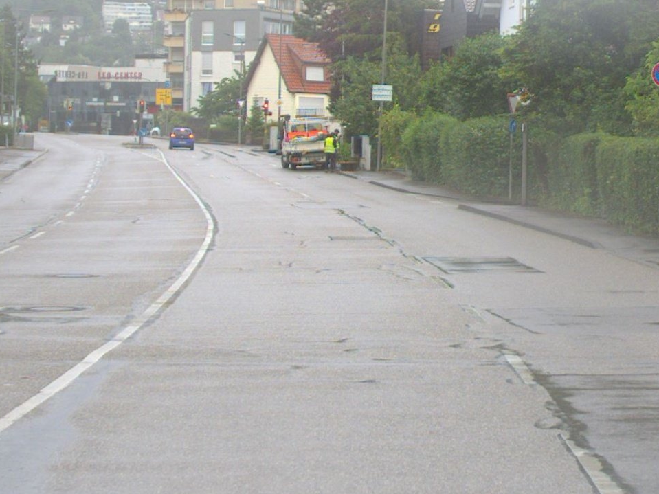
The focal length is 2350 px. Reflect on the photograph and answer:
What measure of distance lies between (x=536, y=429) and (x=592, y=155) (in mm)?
40564

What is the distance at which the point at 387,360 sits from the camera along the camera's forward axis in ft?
59.6

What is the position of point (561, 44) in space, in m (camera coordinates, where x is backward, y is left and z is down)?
(-56.35, -5.57, -4.83)

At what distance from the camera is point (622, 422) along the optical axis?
13850mm

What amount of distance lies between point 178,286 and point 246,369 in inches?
402

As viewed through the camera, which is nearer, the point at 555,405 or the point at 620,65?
the point at 555,405

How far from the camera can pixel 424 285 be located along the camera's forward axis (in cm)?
2753

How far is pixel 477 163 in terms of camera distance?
73614 mm

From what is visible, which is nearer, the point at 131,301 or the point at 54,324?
the point at 54,324

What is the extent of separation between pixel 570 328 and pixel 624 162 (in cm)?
2713

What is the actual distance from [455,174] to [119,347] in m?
60.4

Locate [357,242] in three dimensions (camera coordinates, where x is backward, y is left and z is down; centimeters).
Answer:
(-3828, -46, -7)

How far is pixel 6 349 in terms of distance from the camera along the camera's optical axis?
1884 centimetres

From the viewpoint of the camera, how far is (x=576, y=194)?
57.7 m

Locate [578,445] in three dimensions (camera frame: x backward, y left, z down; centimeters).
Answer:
(-1275, -135, 107)

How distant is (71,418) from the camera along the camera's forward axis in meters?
14.1

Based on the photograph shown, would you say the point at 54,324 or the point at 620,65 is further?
the point at 620,65

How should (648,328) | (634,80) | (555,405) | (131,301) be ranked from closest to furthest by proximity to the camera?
(555,405), (648,328), (131,301), (634,80)

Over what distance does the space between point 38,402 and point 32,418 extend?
1.04 m

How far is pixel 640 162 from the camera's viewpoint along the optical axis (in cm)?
4612

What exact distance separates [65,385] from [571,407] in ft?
11.4

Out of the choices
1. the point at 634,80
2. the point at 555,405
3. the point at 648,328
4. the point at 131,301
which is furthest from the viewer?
the point at 634,80

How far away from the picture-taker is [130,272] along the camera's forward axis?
30.5 metres
